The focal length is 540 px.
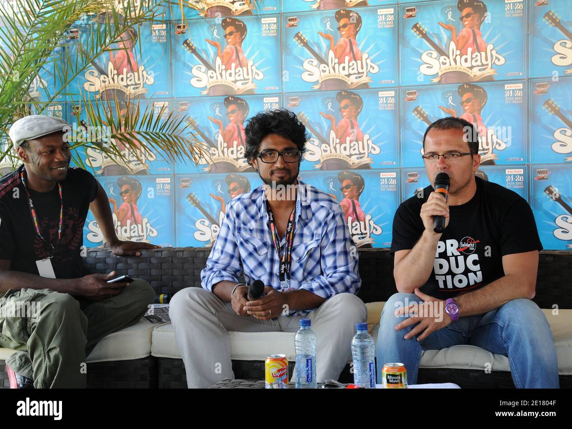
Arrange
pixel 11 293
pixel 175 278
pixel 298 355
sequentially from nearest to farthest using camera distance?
pixel 298 355 < pixel 11 293 < pixel 175 278

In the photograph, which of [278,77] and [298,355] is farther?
[278,77]

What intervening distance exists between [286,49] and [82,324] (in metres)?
1.88

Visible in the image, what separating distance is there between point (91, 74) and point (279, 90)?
1.19 meters

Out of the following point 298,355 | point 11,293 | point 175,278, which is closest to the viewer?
point 298,355

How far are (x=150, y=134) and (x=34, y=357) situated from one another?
137 cm

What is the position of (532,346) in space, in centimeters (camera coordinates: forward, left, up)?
(178, -81, -43)

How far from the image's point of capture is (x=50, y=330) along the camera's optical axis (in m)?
2.04

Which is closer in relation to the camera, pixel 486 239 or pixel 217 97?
pixel 486 239

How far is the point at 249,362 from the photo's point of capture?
2.15 m

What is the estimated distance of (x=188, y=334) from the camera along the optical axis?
212cm

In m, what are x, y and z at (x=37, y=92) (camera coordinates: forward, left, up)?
(3.34, 1.54, 0.76)

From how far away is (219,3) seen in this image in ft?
10.4

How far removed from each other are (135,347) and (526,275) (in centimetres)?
156

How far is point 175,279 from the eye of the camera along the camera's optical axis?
109 inches

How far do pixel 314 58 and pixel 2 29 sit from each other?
5.36ft

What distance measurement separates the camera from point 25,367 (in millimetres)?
2090

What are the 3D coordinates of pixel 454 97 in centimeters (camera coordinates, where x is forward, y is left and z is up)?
(294, -92, 64)

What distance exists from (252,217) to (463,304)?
3.20ft

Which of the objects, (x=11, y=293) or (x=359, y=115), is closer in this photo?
(x=11, y=293)

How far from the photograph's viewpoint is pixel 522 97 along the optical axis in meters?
2.85

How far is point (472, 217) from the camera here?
2.10 meters

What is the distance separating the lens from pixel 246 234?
240 centimetres
